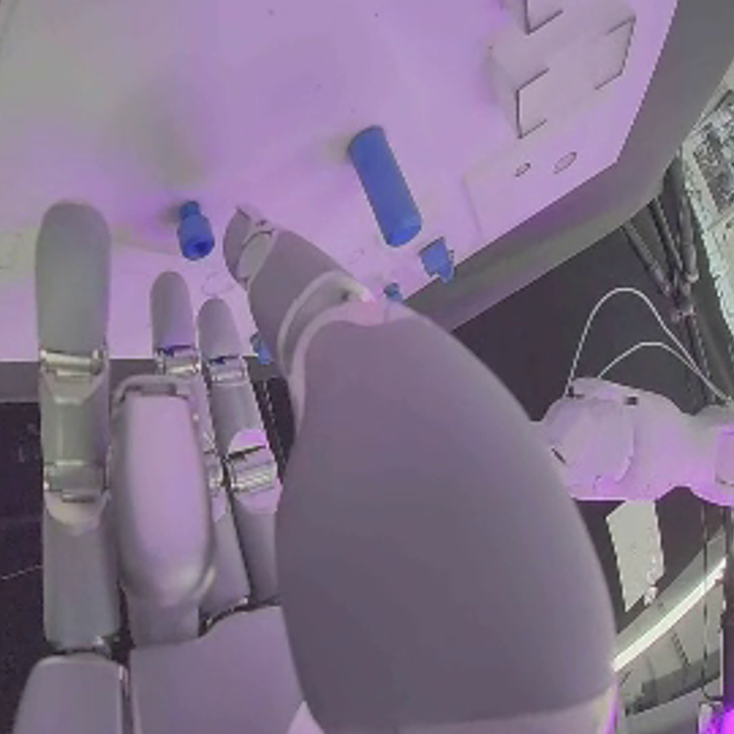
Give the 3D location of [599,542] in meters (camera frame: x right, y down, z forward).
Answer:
(0.764, 0.439, 1.017)

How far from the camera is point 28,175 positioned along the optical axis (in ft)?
0.265

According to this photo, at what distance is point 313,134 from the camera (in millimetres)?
140

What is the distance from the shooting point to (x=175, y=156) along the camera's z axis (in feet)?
0.373

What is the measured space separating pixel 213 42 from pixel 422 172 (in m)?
0.138

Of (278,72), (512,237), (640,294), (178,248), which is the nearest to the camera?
(278,72)

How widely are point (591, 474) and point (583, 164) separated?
0.235 m

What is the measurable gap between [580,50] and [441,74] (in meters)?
0.067

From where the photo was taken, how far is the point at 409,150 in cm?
17.7

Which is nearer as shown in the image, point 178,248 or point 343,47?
point 343,47

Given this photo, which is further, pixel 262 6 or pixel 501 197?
pixel 501 197

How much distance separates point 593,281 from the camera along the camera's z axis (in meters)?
0.710

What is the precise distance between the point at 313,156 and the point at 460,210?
15.0cm

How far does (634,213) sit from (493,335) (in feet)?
1.194

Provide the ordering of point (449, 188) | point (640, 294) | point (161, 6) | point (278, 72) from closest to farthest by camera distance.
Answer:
point (161, 6) → point (278, 72) → point (449, 188) → point (640, 294)

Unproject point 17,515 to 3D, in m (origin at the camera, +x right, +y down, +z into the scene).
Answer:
(-0.643, 0.220, 0.459)

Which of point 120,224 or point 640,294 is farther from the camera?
point 640,294

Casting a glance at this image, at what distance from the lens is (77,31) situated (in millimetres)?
60

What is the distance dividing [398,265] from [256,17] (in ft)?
0.745

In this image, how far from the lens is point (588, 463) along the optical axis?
1.088 ft

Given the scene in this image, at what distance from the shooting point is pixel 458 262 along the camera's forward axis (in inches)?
14.85

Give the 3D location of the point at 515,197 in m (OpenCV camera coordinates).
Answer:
(0.126, -0.114, 0.288)

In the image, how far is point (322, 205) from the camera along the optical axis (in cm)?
18.7
